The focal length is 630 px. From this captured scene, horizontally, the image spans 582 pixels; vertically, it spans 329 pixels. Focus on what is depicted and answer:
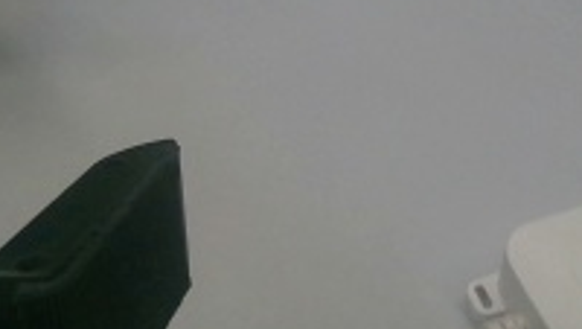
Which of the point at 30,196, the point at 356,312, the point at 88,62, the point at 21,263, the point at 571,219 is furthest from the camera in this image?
the point at 88,62

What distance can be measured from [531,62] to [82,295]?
0.332 metres

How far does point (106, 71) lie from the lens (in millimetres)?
398

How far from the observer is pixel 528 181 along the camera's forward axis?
0.288 m

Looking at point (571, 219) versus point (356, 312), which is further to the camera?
point (356, 312)

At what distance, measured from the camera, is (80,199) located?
3.12 inches

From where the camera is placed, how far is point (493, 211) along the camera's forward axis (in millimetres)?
280

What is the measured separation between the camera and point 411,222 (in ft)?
0.926

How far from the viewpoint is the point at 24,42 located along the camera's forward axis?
17.16 inches

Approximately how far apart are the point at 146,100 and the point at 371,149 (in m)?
0.137

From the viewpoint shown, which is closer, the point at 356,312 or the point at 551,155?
the point at 356,312

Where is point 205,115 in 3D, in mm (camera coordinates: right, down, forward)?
(-47, -28, 357)

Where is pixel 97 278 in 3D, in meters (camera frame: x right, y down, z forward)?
(-0.020, 0.012, 0.070)

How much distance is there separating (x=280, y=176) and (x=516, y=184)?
113 mm

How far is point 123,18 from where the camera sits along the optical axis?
1.450ft

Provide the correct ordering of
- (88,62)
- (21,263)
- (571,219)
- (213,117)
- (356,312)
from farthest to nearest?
(88,62) > (213,117) > (356,312) > (571,219) > (21,263)

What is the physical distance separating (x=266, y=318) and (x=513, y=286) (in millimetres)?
98

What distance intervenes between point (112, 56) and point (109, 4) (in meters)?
0.070

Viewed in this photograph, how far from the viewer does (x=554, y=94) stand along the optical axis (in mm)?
329

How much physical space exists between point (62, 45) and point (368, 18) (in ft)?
0.658

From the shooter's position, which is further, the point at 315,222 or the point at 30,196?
the point at 30,196

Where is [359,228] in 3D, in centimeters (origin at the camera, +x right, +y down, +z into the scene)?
(3.1, 2.9, 28.5)

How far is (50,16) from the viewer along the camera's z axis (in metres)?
0.458
